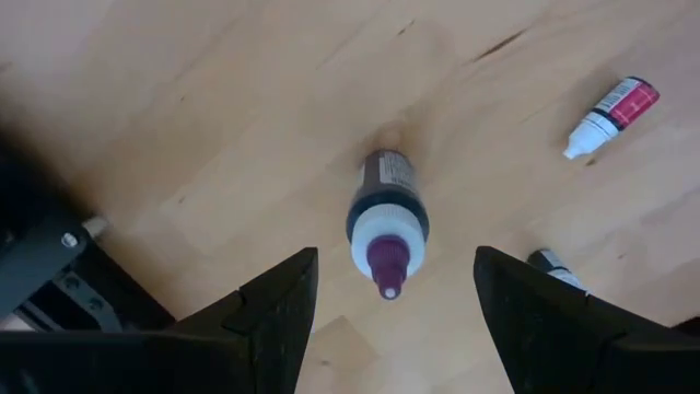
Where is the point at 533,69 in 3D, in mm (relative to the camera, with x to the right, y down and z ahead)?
(104, -76, 204)

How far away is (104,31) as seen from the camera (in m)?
0.197

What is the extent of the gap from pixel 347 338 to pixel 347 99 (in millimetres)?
179

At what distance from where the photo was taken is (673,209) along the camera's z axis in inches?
9.24

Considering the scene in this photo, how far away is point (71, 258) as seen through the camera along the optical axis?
21.9cm

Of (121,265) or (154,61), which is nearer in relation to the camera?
(154,61)

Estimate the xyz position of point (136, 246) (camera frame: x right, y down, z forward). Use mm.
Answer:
(-151, 33, 245)

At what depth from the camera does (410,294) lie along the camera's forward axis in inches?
10.20

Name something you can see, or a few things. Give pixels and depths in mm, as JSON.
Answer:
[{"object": "small red bottle", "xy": [613, 113], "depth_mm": 186}, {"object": "purple food coloring bottle", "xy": [385, 220], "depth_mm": 135}]

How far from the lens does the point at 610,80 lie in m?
0.206

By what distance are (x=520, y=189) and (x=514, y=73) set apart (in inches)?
2.87

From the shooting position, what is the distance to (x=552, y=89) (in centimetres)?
20.7

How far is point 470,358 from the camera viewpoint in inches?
11.06

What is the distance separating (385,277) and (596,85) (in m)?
0.184

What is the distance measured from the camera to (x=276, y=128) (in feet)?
0.709

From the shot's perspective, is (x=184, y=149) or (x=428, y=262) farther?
(x=428, y=262)

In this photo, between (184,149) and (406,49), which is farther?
(184,149)

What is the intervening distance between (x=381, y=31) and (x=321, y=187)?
0.099 m
